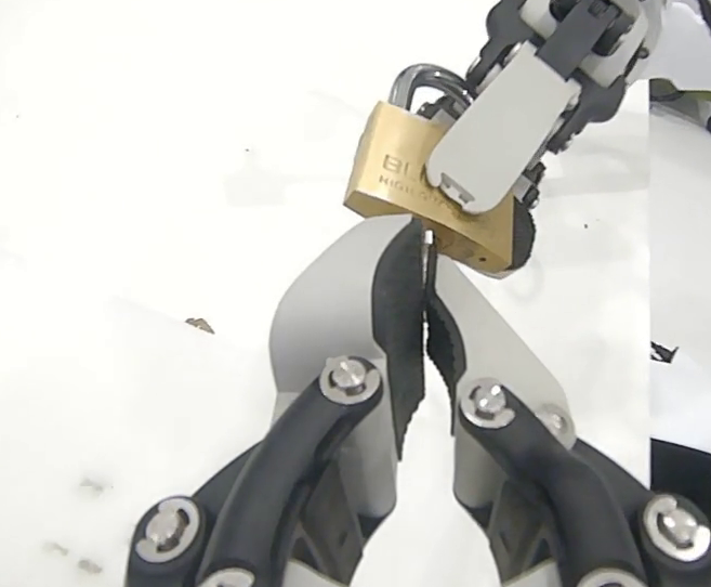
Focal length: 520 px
> Figure out the depth difference between pixel (663, 157) and the closer pixel (267, 299)
In cm, please.
Roughly 133.5 cm.
> Measured from the camera, is the brass padlock at pixel (396, 179) farther than pixel (553, 342)? Yes or no?
No.
> Give the depth of the thin key at pixel (430, 245) relative to the camera. In cm, please.
Roughly 13.1 cm.
> Depth order question: does the table at pixel (54, 546) come after pixel (38, 263) going away from the camera? Yes or no?
No.
> Which one is less deep in the scene, pixel (15, 4) or pixel (323, 455)?
Pixel (323, 455).
> Need depth of pixel (406, 21) from the camera. In cm, please.
Roughly 45.8 cm.
> If you measured straight from pixel (267, 299) to the table at pixel (54, 546) with a ruler, what would you get (cm)?
Roughly 13.1 cm.
